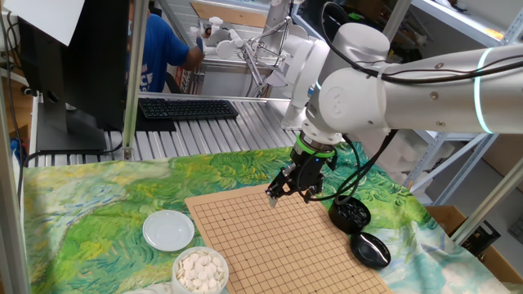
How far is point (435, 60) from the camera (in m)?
0.46
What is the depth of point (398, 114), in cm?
48.7
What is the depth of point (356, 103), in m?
0.53
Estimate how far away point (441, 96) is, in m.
0.43
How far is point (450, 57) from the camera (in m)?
0.44
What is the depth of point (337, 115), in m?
0.56
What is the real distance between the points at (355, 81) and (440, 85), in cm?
12.1
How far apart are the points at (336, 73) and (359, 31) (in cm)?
13.0
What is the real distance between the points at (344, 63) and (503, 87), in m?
0.30
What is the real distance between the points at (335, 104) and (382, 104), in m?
0.08
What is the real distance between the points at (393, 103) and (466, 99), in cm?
9.1
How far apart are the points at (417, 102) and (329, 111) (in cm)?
14.0
